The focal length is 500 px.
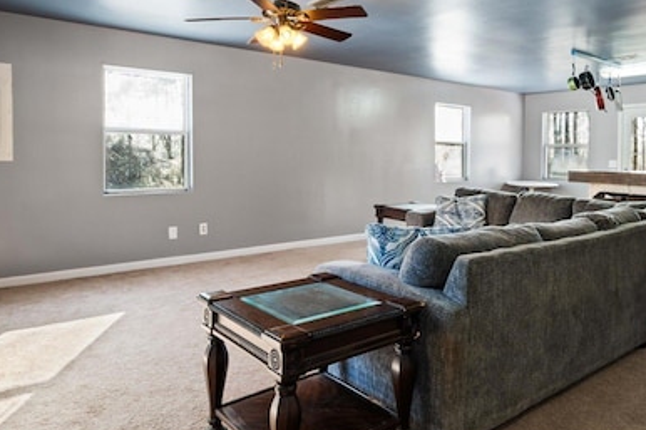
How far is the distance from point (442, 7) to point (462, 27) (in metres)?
0.67

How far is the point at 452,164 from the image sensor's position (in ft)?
26.3

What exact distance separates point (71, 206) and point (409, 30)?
3.57 metres

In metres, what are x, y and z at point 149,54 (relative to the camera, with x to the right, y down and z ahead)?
(-1.74, -1.65, 5.07)

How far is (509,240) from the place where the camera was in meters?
2.27

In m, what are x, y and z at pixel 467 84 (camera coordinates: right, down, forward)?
(2.39, -2.15, 7.81)

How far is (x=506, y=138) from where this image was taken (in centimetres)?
859

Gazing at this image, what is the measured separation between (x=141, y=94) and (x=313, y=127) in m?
2.07

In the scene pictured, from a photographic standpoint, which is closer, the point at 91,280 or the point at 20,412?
the point at 20,412

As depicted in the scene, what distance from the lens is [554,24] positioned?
417 centimetres

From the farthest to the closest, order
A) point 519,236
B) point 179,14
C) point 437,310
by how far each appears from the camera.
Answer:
point 179,14
point 519,236
point 437,310

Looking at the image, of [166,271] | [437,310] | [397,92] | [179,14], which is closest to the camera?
[437,310]

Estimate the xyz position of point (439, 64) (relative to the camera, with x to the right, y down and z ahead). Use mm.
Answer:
(1514, -1959, 6169)

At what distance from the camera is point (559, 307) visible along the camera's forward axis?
234cm

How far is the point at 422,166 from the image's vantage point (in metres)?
7.52

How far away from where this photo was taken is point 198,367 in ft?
9.67

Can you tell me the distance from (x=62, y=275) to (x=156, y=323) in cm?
172

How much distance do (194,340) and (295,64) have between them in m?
3.80

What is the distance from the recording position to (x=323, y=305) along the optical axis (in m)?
1.95

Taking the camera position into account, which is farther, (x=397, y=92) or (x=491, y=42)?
(x=397, y=92)

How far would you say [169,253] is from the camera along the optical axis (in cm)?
545

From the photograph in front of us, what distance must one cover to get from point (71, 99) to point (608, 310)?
470cm

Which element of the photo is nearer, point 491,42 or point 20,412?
point 20,412
